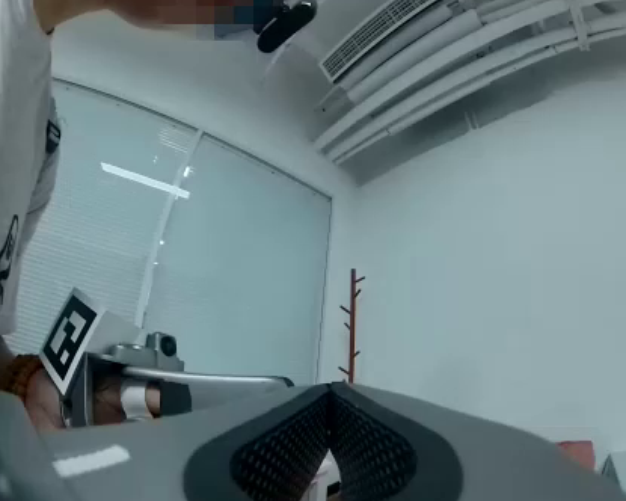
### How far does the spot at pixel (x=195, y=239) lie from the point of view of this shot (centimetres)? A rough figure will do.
132 cm

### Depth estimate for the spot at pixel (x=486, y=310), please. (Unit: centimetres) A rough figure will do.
108 cm

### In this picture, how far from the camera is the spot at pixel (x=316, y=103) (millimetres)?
2208 mm

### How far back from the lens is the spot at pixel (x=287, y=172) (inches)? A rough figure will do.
71 in

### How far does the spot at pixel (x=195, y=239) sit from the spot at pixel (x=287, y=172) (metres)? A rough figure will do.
0.88 m

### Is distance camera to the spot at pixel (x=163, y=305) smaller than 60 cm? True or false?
false

